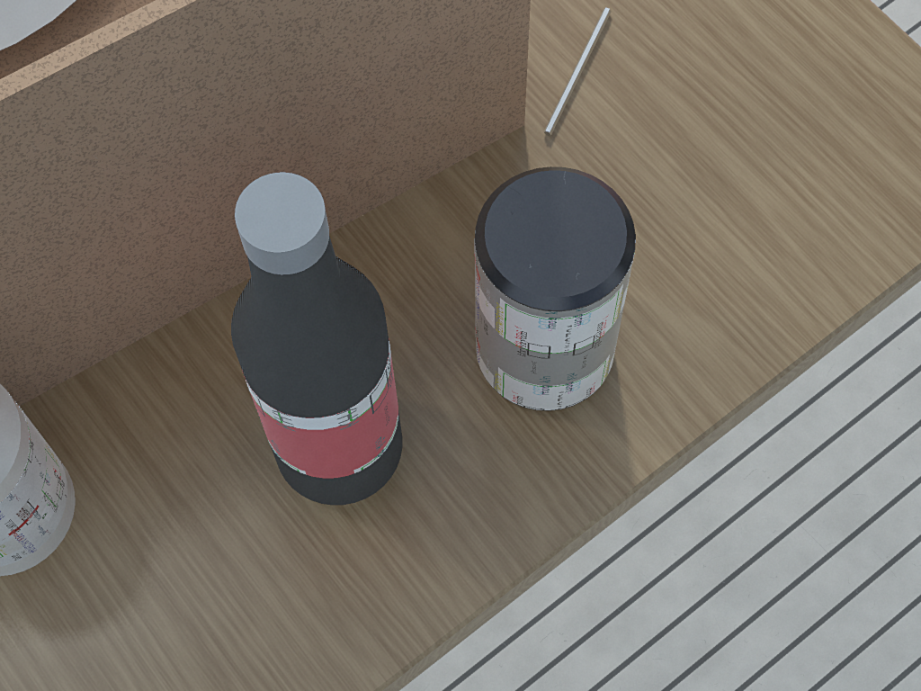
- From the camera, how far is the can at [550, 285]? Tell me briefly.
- 24.9 inches or so.
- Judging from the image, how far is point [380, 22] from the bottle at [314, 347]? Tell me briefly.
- Just about 6.1 inches.
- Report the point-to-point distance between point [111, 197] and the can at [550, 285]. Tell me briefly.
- roughly 7.2 inches
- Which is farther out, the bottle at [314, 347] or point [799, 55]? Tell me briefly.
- point [799, 55]
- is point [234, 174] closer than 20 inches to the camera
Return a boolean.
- False
